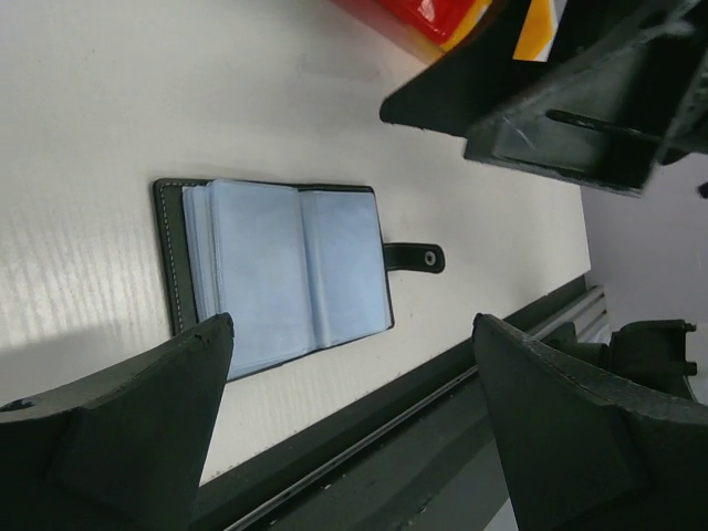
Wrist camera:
Checking: how far is pixel 628,19 from my camera right now, in millimetres? Answer: 165
Checking: how far is pixel 441,72 from my camera right now, in millimetres? Answer: 245
Checking: how far is pixel 642,245 from my camera right now, in millimetres? Answer: 712
Checking: how far is pixel 180,174 from my camera right now, in millimetres? Answer: 212
Checking: how far is pixel 304,21 from my camera right now, in millimetres? Answer: 281
Checking: how far is pixel 232,394 from my camera right now, in millimetres? Answer: 223
